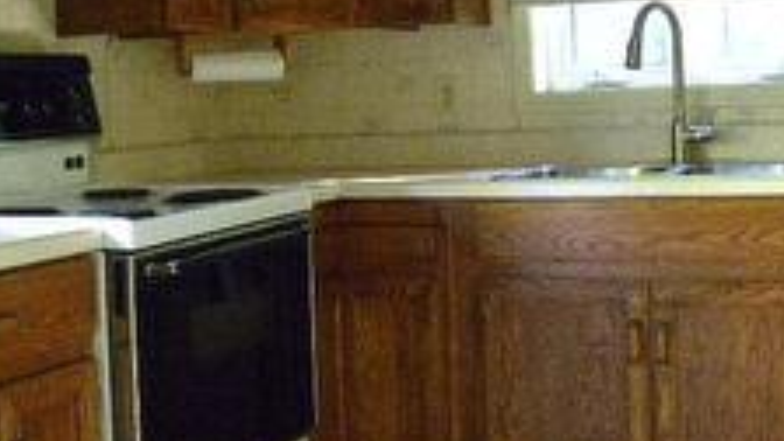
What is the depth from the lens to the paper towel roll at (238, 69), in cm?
351.4
